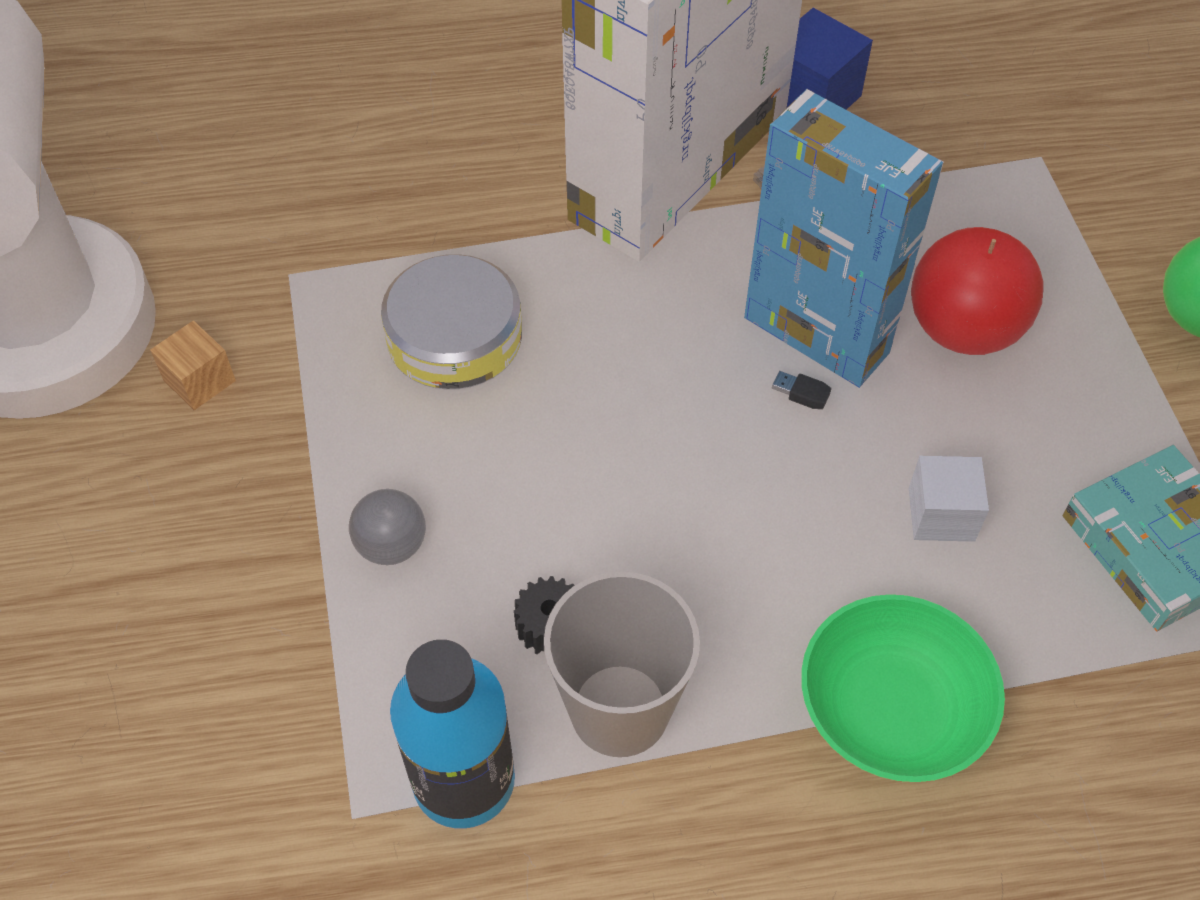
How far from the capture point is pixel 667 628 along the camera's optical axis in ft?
2.400

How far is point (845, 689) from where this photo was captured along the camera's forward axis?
77.2 centimetres

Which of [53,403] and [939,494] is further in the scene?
[53,403]

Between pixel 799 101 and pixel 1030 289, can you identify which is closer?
pixel 799 101

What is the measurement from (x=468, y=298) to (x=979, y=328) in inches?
12.07

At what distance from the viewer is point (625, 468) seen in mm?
853

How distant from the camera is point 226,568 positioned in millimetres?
817

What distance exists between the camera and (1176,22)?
1.067 metres

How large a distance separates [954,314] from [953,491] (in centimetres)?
11.5

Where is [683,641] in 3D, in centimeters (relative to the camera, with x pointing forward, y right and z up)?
(71.8, 4.2, -9.5)

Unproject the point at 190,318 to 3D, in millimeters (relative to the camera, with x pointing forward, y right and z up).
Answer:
(915, -260, 84)

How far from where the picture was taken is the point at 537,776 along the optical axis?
0.749 meters

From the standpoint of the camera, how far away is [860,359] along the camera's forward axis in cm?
86.3

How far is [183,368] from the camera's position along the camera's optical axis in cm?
85.4

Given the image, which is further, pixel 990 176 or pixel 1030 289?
pixel 990 176

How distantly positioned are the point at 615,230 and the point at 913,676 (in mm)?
345

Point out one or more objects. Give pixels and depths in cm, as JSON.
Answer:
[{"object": "ball", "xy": [387, 527], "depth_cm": 78.5}, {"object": "bottle", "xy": [453, 735], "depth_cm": 64.9}]

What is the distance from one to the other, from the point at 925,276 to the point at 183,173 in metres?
0.502
